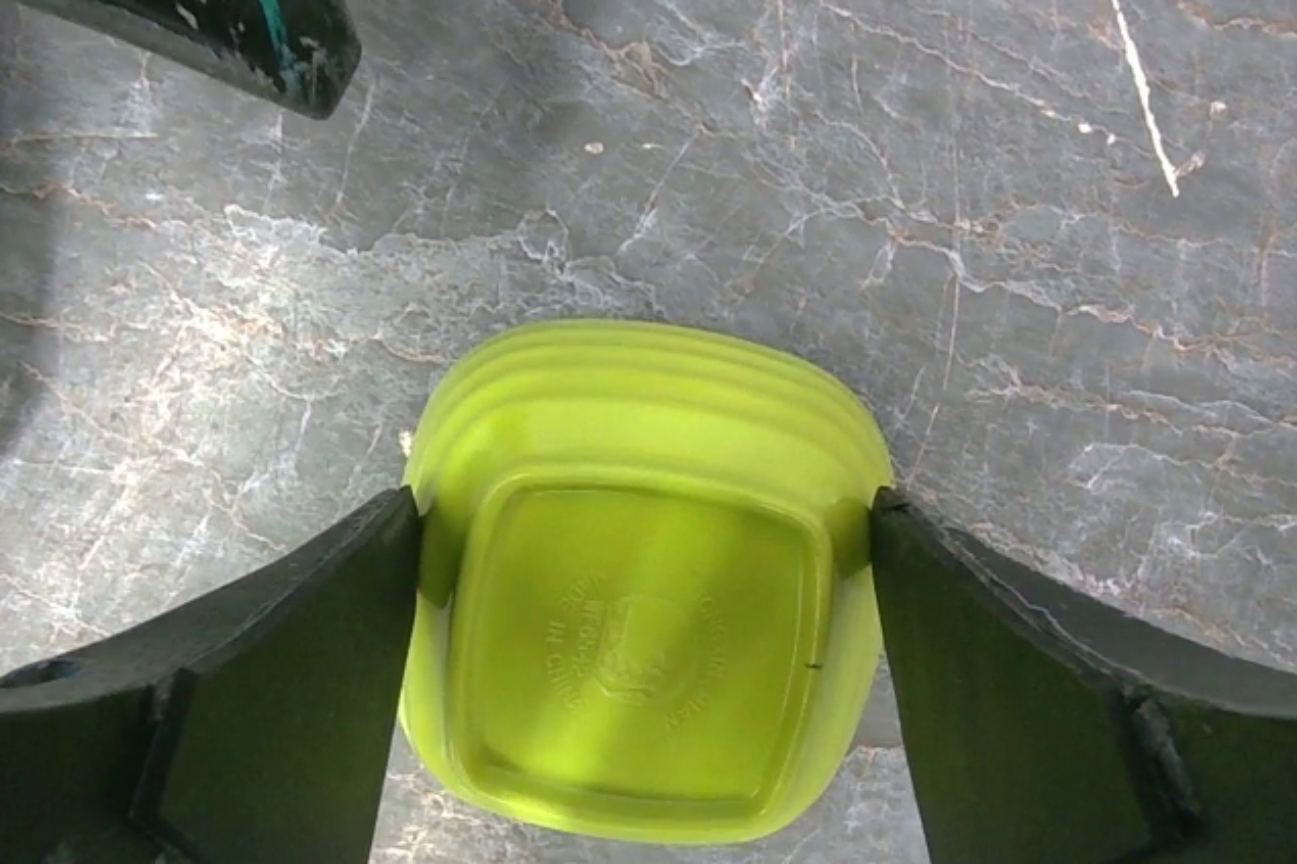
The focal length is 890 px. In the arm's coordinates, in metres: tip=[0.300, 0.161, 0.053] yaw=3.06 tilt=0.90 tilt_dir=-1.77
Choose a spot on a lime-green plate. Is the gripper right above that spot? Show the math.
Lime-green plate: at (646, 472)
Where the gripper would land: (648, 508)
Error right in the image ≈ -0.002 m
Error up in the image ≈ 0.007 m
Image right, in the arm's axes = (cos(yaw), sin(yaw)) = (cos(3.06), sin(3.06)) = (-0.997, 0.082)
Image up, in the arm's axes = (-sin(yaw), cos(yaw)) = (-0.082, -0.997)
Move = error right × image right + error up × image up = -0.002 × (-0.997, 0.082) + 0.007 × (-0.082, -0.997) = (0.001, -0.007) m
Goal = tip + move = (0.300, 0.161) + (0.001, -0.007) = (0.301, 0.154) m
Distance to move = √(0.001² + (-0.007)²) = 0.007 m
Lined up (within 0.02 m)? 0.007 < 0.02, so yes
